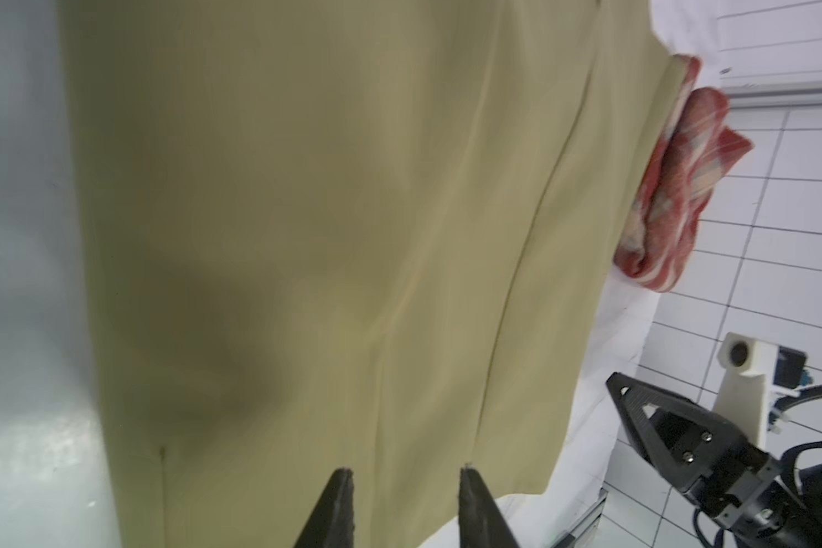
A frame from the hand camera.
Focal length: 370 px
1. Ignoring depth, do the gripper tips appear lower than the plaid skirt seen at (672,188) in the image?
Yes.
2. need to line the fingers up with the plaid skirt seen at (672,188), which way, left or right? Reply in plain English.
The lateral correction needed for the plaid skirt seen at (672,188) is to the right.
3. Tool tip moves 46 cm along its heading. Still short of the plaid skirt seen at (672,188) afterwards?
no
